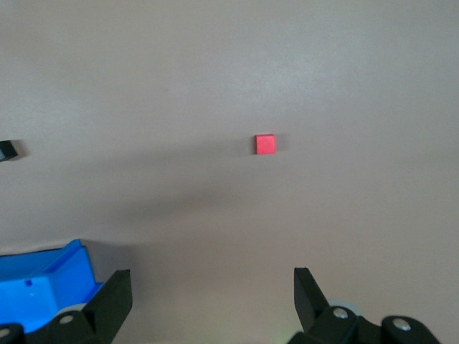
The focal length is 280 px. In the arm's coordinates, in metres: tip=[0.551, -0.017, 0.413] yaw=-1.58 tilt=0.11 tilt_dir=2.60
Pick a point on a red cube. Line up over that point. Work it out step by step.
Red cube: pixel (265, 142)
Going straight down, the gripper lands at: (235, 159)
Gap right in the picture ≈ 0.060 m
Gap up in the picture ≈ 0.037 m
Picture right, in the arm's axes = (cos(yaw), sin(yaw)) = (cos(-1.58), sin(-1.58)) = (-0.009, -1.000)
Picture up, in the arm's axes = (-sin(yaw), cos(yaw)) = (1.000, -0.009)
Move = gap right × picture right + gap up × picture up = 0.060 × (-0.009, -1.000) + 0.037 × (1.000, -0.009) = (0.036, -0.060) m
New position = tip + move = (0.551, -0.017) + (0.036, -0.060) = (0.587, -0.077) m
Length of the move = √(0.036² + (-0.060)²) = 0.070 m
Lined up to begin with (within 0.02 m)? 0.070 ≥ 0.02, so no
